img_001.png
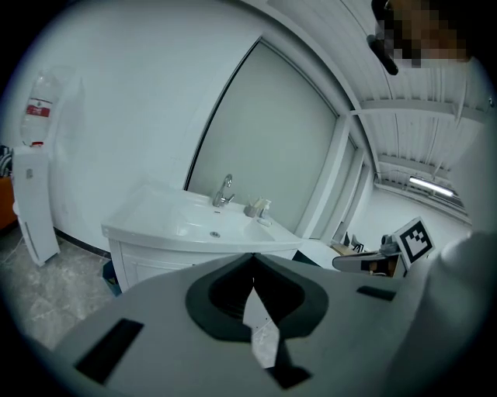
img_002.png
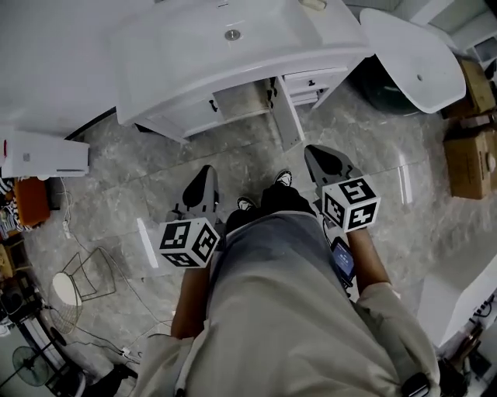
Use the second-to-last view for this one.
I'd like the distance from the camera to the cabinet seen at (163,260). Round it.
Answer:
About 14 inches
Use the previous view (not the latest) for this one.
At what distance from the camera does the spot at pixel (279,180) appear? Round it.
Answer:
About 51 inches
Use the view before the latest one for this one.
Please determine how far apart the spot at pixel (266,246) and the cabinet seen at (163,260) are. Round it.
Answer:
About 18 inches
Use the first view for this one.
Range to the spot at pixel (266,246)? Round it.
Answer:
About 22 inches
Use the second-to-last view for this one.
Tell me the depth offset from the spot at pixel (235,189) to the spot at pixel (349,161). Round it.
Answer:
About 33 inches
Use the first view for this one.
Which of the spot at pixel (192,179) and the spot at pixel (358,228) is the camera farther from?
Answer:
The spot at pixel (358,228)
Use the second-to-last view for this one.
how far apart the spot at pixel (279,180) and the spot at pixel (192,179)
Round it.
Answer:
About 35 inches
